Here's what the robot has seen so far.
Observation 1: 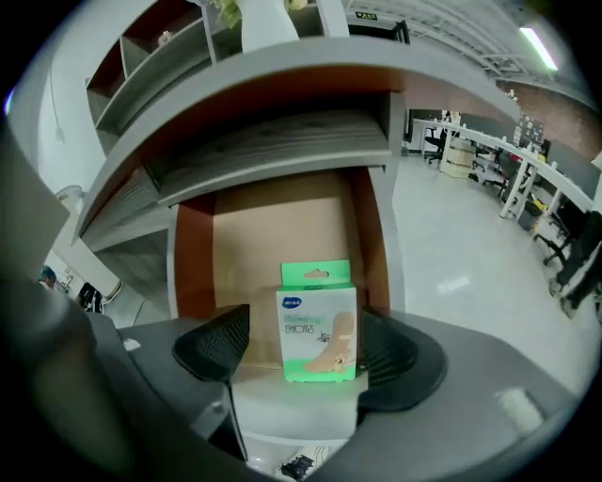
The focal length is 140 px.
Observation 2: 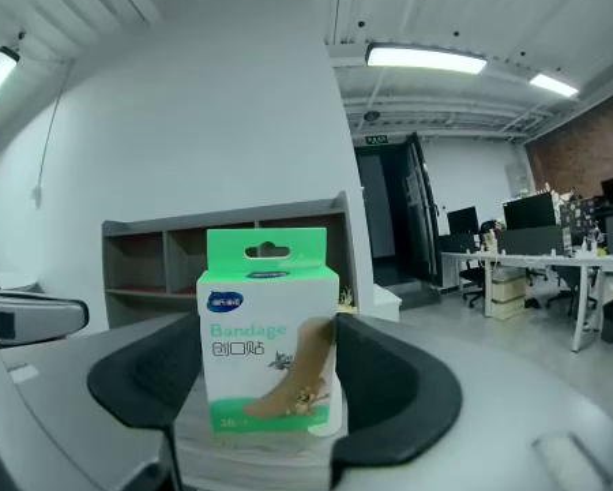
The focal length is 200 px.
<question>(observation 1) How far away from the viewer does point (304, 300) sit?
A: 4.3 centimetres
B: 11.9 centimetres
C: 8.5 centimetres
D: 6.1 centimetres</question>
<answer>B</answer>
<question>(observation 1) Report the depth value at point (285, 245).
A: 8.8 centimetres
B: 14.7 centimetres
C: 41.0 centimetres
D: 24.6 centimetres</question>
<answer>B</answer>
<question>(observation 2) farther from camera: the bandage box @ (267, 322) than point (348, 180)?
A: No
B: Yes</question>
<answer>A</answer>
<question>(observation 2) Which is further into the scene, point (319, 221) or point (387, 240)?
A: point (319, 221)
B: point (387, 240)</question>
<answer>B</answer>
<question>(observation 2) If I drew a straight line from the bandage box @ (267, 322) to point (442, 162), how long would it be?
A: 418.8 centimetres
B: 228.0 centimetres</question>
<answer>A</answer>
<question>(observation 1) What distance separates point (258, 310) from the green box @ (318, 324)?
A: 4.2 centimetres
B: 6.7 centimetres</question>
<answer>B</answer>
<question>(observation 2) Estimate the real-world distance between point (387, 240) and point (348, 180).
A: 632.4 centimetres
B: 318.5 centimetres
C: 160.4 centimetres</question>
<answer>B</answer>
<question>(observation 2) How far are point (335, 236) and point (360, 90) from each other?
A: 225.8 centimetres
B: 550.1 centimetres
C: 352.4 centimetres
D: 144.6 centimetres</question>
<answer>A</answer>
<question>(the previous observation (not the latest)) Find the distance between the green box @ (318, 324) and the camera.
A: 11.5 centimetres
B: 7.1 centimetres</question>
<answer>A</answer>
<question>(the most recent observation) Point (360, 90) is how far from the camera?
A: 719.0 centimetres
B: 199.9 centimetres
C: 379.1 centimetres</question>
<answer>B</answer>
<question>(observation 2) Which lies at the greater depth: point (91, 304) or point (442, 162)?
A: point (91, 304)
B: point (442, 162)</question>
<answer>B</answer>
